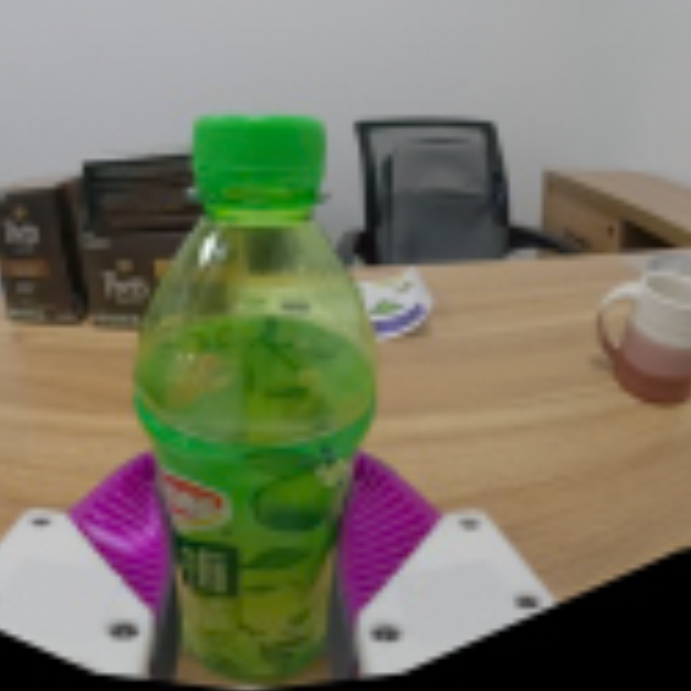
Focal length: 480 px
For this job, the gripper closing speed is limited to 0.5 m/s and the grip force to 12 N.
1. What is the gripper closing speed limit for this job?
0.5 m/s
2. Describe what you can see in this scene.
A gripper with white and purple parts is around a plastic bottle of green drink at a wooden table. Dark boxes stand on the left, a two-tone mug is on the right, and a small white item with green and blue markings lies behind the bottle. An office chair and a wooden cabinet are in the background against a pale wall.
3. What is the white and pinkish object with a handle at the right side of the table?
It is a mug.
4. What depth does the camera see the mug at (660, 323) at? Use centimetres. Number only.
29.7
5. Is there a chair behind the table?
Yes, a dark office chair is behind the table.
